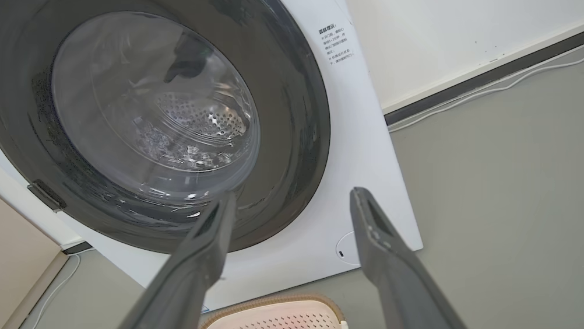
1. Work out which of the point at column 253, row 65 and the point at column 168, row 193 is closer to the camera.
point at column 253, row 65
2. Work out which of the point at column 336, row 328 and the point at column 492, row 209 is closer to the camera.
point at column 336, row 328
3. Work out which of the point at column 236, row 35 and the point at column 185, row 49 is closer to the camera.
point at column 236, row 35
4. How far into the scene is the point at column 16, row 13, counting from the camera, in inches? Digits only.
11.7
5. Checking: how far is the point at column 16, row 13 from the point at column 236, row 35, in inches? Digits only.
10.1
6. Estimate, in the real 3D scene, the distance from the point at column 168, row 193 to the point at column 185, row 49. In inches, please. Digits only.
9.7
